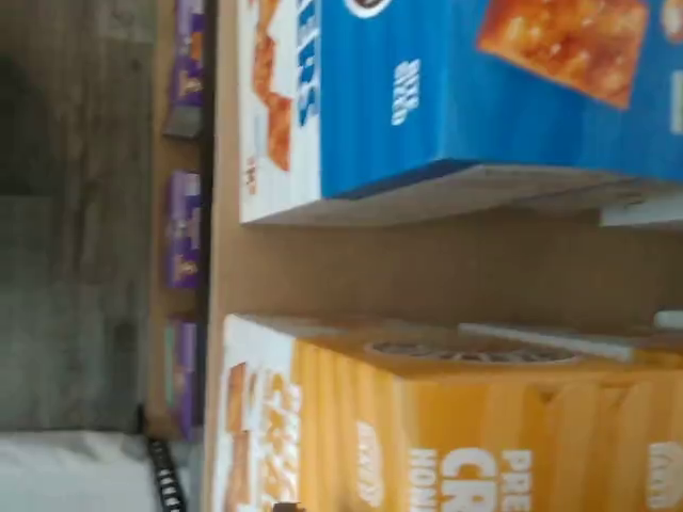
Query: What's the depth of point column 598, row 244 in this frame? Report lengths in cm. Format: JSON
Result: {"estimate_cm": 39.3}
Query: What's the depth of point column 167, row 379 in this frame? Report lengths in cm. Format: JSON
Result: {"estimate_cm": 90.6}
Query: What's the depth of point column 475, row 463 in this frame? Report lengths in cm. Format: JSON
Result: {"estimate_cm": 11.5}
Query: What's the depth of point column 596, row 68 in this frame? Report lengths in cm. Format: JSON
Result: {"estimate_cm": 12.8}
Query: What's the depth of point column 395, row 24 in this frame? Report lengths in cm. Format: JSON
Result: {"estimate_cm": 14.7}
Query: What's the depth of point column 531, row 291 in this frame? Report lengths in cm. Format: JSON
Result: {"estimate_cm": 37.5}
Query: What's the depth of point column 50, row 216 in this frame? Report lengths in cm. Format: JSON
Result: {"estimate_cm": 95.7}
